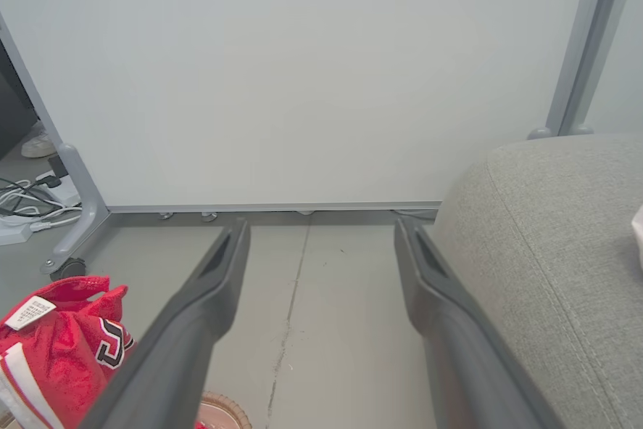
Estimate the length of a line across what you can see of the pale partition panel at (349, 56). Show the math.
Actual size ≈ 91.8 cm
Edges: (21, 56), (562, 56)
Size in pixels = 562 - 21 = 541 px
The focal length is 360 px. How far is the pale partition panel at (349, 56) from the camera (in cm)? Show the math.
Depth = focal length × actual size / size in pixels = 360 × 91.8 / 541 = 61.1 cm
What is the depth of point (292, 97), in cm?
63.0
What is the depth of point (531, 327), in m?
0.23
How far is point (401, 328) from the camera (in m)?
0.56
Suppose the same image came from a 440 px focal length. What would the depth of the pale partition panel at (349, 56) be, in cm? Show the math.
Depth = focal length × actual size / size in pixels = 440 × 91.8 / 541 = 74.7 cm
